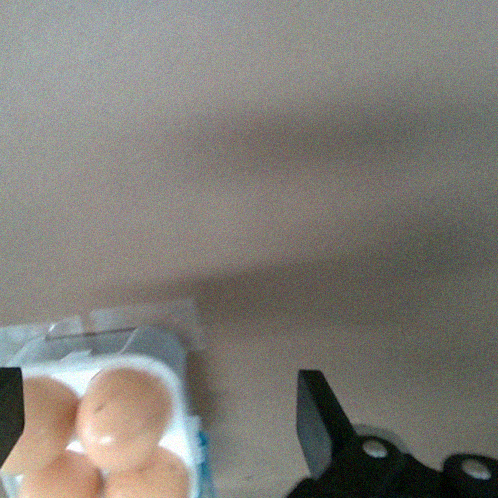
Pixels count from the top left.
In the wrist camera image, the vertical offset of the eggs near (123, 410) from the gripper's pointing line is 3.5 centimeters down.
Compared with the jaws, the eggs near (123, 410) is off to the left.
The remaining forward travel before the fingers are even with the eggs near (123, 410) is 4.1 centimeters.
